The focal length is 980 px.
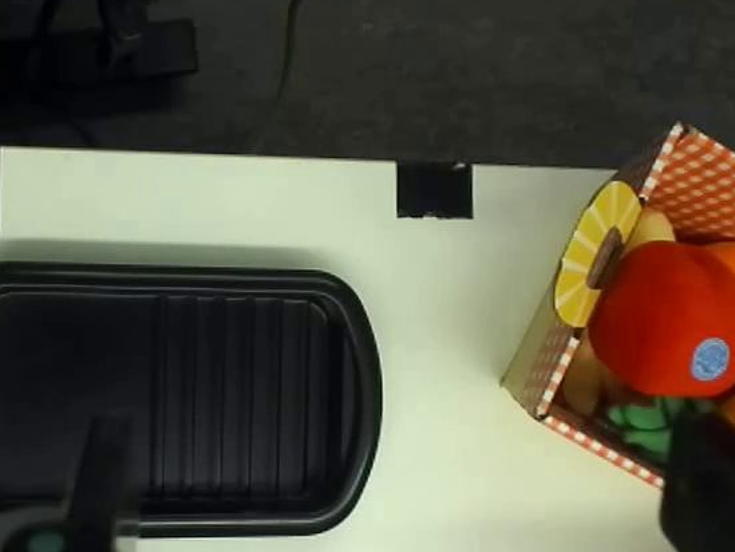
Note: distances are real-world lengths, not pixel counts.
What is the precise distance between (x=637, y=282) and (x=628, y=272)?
10 mm

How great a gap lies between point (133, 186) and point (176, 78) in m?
0.789

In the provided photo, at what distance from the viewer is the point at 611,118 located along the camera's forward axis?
1533mm

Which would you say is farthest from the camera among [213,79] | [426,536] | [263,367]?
[213,79]

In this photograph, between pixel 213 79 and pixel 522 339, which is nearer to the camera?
pixel 522 339

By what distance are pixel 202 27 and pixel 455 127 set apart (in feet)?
1.275

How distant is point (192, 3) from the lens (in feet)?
4.382

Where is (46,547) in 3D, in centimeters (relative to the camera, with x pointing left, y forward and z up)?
(3.7, 10.8, -3.1)

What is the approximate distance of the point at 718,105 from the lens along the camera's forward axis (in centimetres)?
158.6

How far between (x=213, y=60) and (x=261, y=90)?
0.255ft

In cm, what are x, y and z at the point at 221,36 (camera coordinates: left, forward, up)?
(20.1, 134.8, 32.8)

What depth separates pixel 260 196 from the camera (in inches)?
23.20

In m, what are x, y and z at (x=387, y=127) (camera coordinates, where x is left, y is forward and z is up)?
(-0.025, 1.424, 0.209)

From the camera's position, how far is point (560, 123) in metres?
1.508

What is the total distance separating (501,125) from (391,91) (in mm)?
171

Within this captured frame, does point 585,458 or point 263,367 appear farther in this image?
point 585,458

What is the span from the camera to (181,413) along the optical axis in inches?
22.07

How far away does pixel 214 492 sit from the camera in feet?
1.854

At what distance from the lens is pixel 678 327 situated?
1.755 feet

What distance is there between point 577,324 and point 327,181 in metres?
0.169

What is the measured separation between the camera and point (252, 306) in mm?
575

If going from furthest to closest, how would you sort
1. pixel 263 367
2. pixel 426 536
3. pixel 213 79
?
pixel 213 79
pixel 426 536
pixel 263 367

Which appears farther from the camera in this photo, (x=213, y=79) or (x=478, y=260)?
(x=213, y=79)
